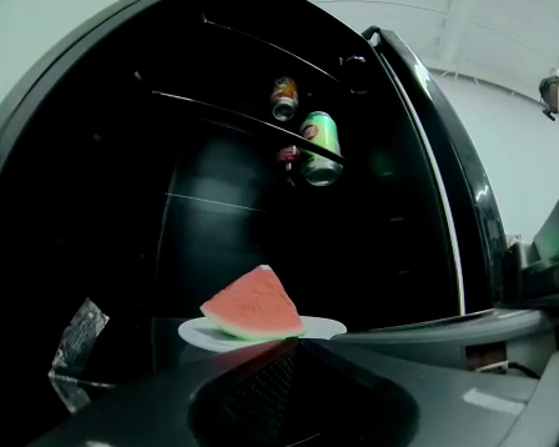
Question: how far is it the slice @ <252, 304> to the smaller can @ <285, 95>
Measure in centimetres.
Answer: It comes to 40 cm.

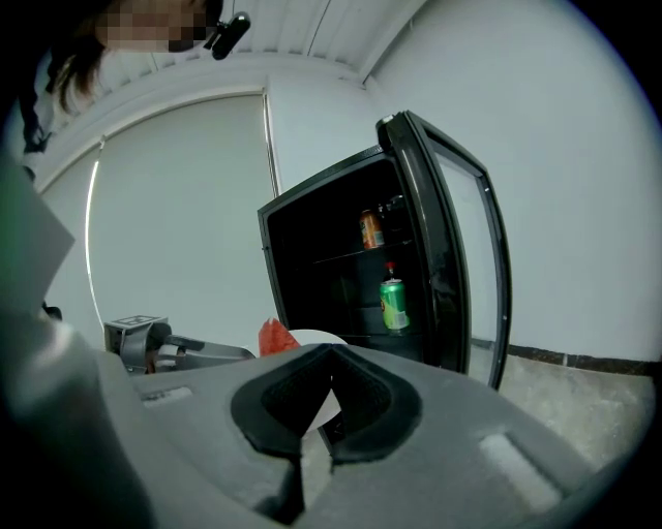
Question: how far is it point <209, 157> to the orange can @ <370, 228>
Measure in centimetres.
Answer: It comes to 120 cm.

